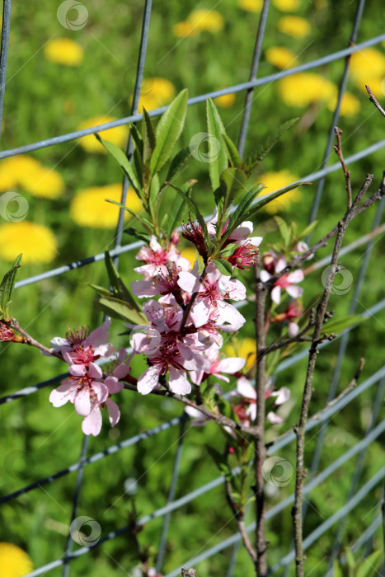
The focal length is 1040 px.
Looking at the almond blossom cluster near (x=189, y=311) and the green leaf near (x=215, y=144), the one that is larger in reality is the almond blossom cluster.
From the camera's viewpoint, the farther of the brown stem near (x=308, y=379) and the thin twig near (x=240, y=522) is the thin twig.
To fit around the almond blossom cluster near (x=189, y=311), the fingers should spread 4.7 cm.
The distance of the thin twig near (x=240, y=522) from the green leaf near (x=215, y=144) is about 20.0 cm.
